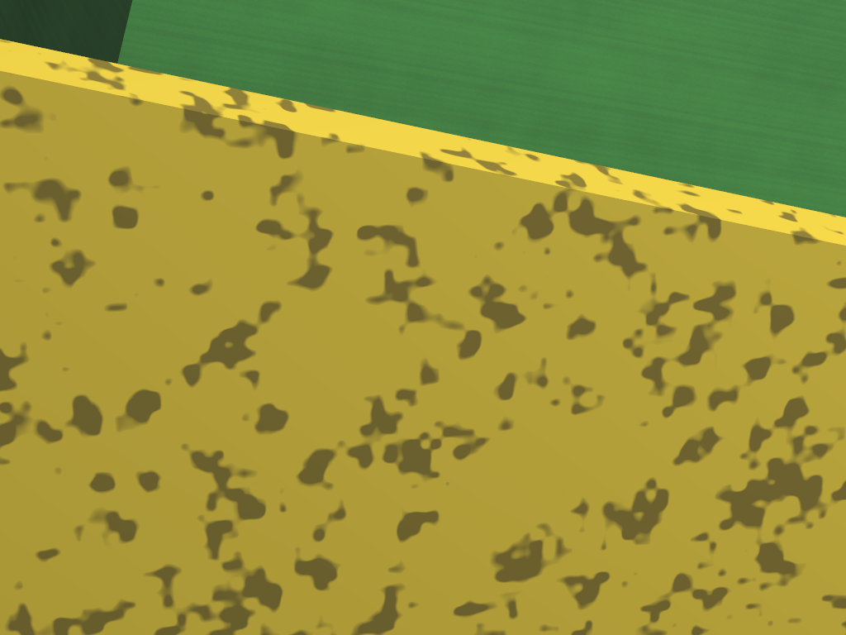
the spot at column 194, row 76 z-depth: 77.3 cm
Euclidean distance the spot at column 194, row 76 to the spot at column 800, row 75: 25.5 cm
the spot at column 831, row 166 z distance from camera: 88.5 cm
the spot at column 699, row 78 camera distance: 84.3 cm
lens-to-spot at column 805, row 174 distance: 88.2 cm
